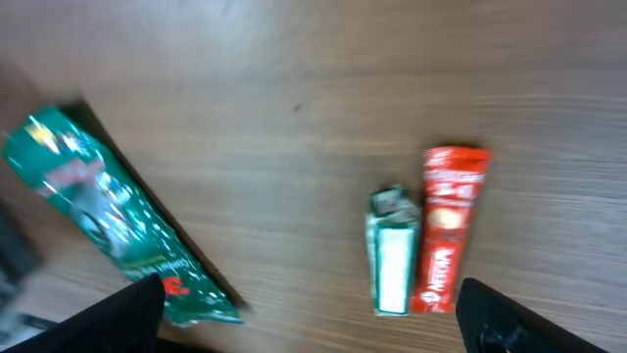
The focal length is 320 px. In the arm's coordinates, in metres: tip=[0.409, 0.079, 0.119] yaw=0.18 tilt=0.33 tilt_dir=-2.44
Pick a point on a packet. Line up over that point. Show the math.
Packet: pixel (456, 165)
Spot straight below the gripper: (370, 120)
Error right in the image ≈ 0.054 m
Error up in the image ≈ -0.017 m
Image right, in the arm's axes = (cos(yaw), sin(yaw)) = (cos(0.18), sin(0.18)) = (0.984, 0.179)
Image up, in the arm's axes = (-sin(yaw), cos(yaw)) = (-0.179, 0.984)
Move = error right · image right + error up · image up = 0.054 · (0.984, 0.179) + (-0.017) · (-0.179, 0.984) = (0.056, -0.007) m
Target = tip + move = (0.409, 0.079) + (0.056, -0.007) = (0.465, 0.072) m
Distance to move = √(0.056² + (-0.007)²) = 0.056 m
Lined up already (within 0.02 m)? 0.056 ≥ 0.02, so no
